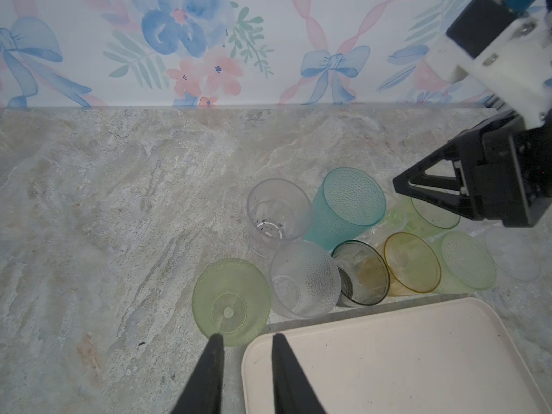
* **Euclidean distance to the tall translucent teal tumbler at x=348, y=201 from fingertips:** 22.7 centimeters.
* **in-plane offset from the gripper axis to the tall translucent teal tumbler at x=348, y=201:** 12.0 centimeters to the right, 2.8 centimeters down.
